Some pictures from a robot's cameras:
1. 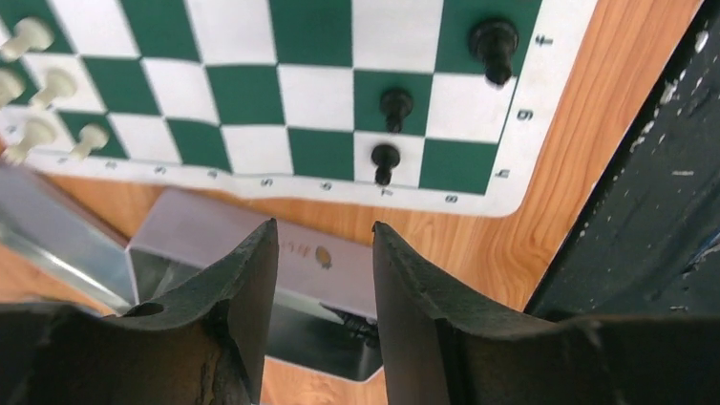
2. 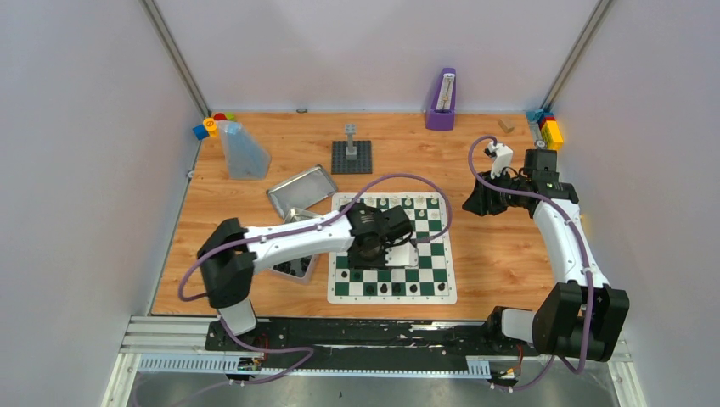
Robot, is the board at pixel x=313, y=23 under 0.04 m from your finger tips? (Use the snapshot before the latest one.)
nope
